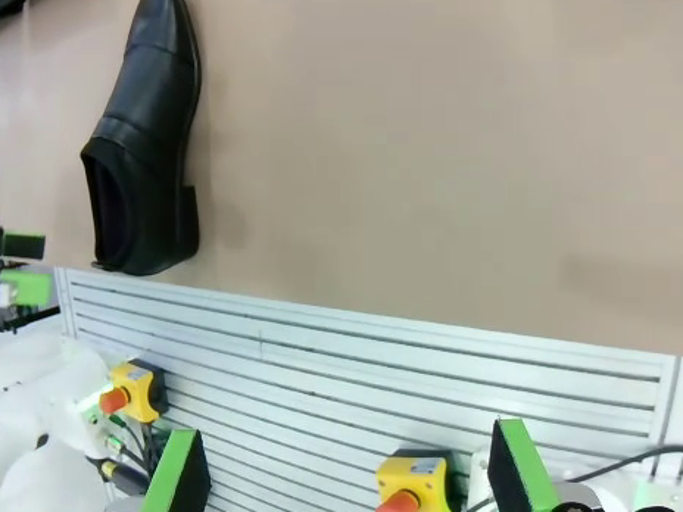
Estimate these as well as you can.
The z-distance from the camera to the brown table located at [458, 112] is 34.8 cm.
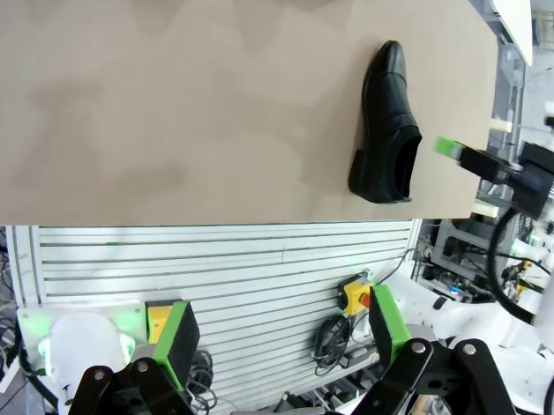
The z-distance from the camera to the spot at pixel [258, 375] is 75.4 cm.
